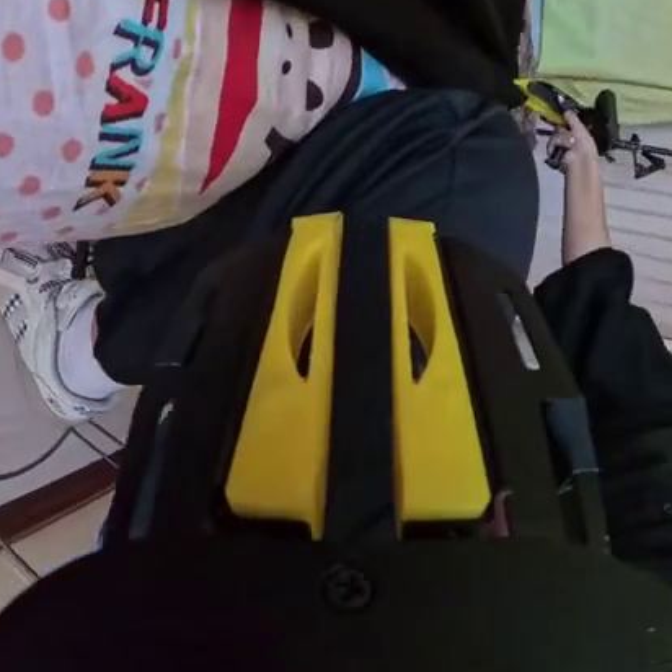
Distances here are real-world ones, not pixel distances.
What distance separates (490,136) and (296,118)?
11.3 centimetres

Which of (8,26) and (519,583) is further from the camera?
(8,26)

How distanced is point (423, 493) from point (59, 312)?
18.28 inches

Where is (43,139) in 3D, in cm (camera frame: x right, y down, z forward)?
(-9.8, -5.9, 12.5)

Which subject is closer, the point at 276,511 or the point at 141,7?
the point at 276,511

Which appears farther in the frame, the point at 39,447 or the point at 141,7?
the point at 39,447

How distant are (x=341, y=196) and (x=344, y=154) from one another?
2.5cm

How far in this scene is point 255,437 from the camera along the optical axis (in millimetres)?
76

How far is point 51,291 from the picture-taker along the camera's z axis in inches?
16.84

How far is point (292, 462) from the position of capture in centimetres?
7.4

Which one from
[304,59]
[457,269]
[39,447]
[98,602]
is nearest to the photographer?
[98,602]

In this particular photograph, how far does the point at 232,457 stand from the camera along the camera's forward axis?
0.247ft

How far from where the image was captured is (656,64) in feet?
4.973

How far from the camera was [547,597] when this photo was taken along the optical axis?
0.051 metres

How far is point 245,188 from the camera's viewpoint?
264 mm

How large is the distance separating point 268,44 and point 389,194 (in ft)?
0.322

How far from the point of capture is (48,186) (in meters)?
0.140

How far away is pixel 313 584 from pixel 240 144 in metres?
0.208

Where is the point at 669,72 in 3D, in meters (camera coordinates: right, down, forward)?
(1.537, -1.128, 1.512)

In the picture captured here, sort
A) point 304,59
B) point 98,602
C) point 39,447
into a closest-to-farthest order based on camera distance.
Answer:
point 98,602
point 304,59
point 39,447

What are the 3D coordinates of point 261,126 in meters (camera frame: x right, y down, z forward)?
(-0.040, -0.106, 0.219)

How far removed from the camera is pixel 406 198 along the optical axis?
8.98 inches

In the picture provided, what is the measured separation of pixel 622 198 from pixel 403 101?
7.618 ft
